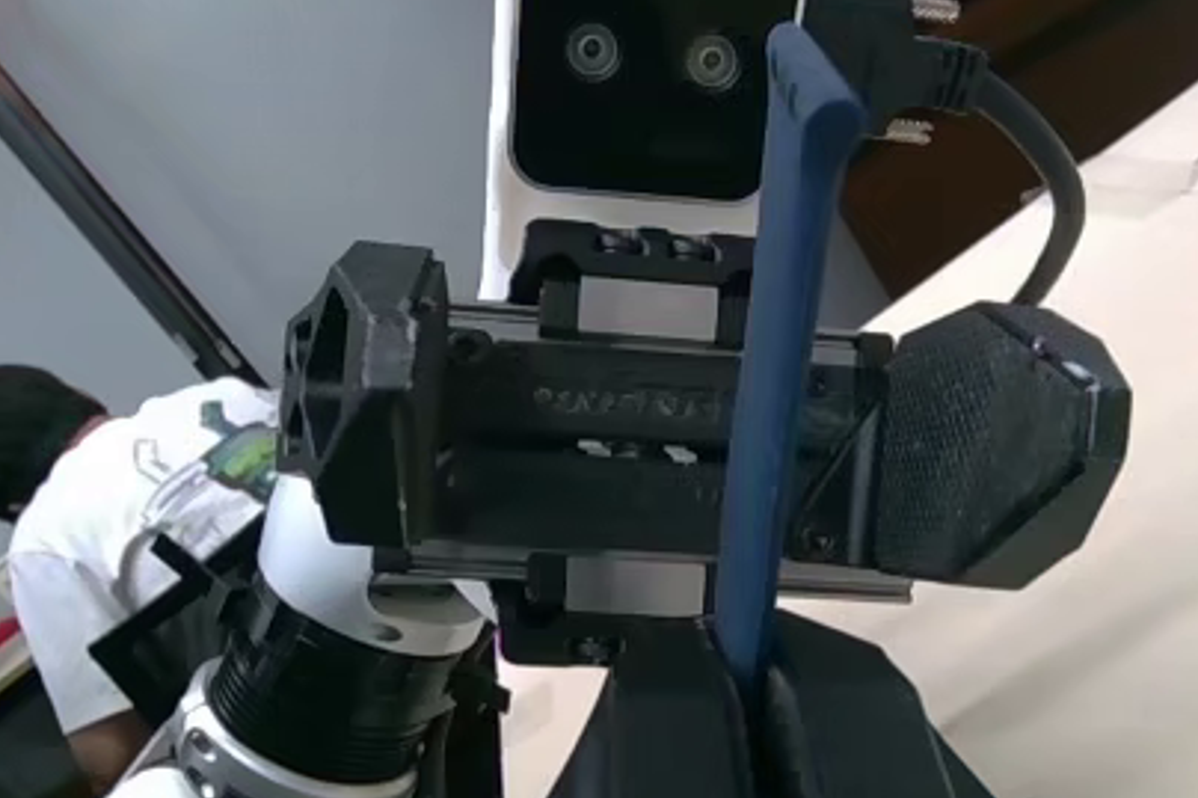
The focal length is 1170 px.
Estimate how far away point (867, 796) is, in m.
0.068
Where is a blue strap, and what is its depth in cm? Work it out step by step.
Location: (775, 327)
Endpoints: (755, 681), (820, 50)
Size in pixels = √((820 - 755)² + (681 - 50)²) = 634 px
Physical size ≈ 4.3 cm
Distance = focal length · physical size / size in pixels = 1170 · 4.3 / 634 = 7.9 cm
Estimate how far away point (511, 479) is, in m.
0.150
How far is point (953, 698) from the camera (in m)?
0.336
